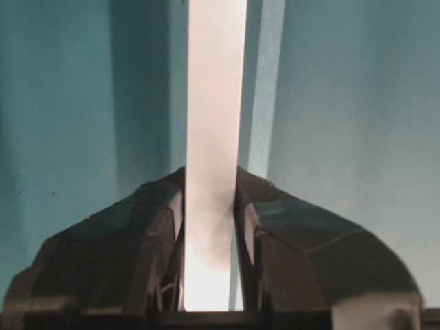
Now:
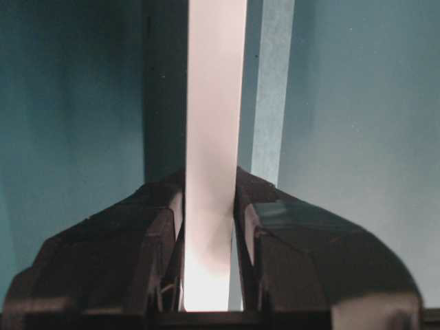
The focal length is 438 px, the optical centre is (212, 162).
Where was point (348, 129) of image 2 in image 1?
[328, 68]
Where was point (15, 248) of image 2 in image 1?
[75, 157]
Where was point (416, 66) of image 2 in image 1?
[378, 20]
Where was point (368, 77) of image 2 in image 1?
[343, 28]
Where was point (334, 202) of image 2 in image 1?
[318, 125]
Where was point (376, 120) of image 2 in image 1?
[349, 61]
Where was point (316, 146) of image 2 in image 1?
[305, 81]
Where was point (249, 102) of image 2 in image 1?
[256, 45]
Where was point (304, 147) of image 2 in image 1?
[295, 81]
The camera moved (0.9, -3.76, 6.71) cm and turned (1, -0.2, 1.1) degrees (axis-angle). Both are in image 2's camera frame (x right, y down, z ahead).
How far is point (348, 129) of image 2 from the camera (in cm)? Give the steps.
Match in image 1: (328, 68)
Lens distortion: small
With the camera's turn undone = (328, 68) rotated by (-1, 0.2, -1.1) degrees = (327, 74)
Disparity in y = 74 − 129 = -55 px
Pixels from centre = 74 − 162 = -88 px
Depth = (focal length × move down − pixels from centre × move ahead) / disparity = (438 × (-3.76) − (-88) × 6.71) / (-55) = (-1646.88 − (-590.48)) / (-55) = -1056.4 / (-55) = 19.2 cm
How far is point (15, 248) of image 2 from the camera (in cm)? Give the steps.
Match in image 1: (75, 157)
Lens distortion: small
With the camera's turn undone = (75, 157) rotated by (-1, 0.2, -1.1) degrees = (77, 167)
Disparity in y = 167 − 248 = -81 px
Pixels from centre = 167 − 162 = 5 px
Depth = (focal length × move down − pixels from centre × move ahead) / disparity = (438 × (-3.76) − 5 × 6.71) / (-81) = (-1646.88 − 33.55) / (-81) = -1680.43 / (-81) = 20.7 cm
